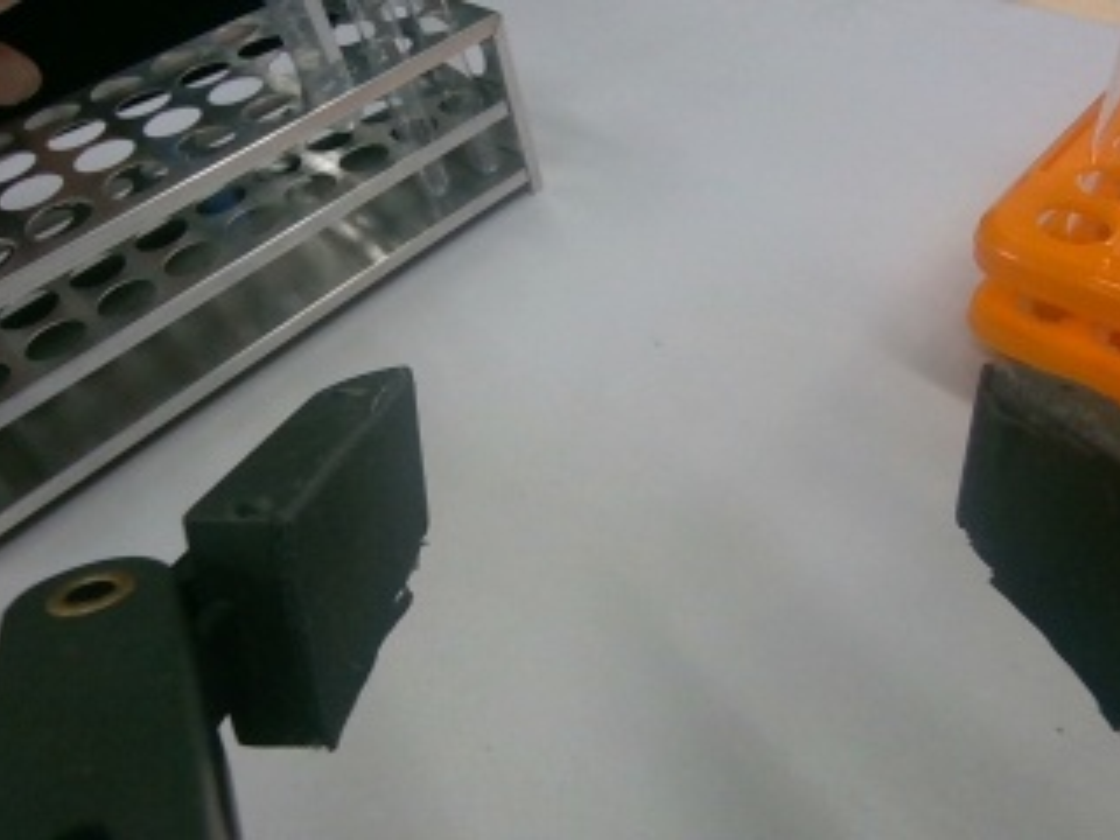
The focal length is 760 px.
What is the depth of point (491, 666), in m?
0.191
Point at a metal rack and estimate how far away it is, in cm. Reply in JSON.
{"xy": [61, 222], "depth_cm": 21.8}
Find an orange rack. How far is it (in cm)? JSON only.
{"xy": [1111, 302], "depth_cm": 18.4}
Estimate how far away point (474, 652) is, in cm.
19.4
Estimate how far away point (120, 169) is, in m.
0.233
